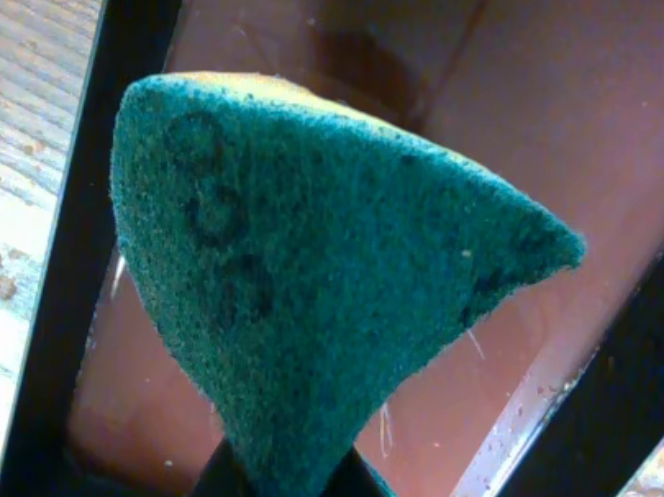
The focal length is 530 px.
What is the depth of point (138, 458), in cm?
21.9
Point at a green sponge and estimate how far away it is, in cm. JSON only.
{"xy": [325, 243], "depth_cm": 6.6}
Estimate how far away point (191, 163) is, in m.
0.067
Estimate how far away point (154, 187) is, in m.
0.070
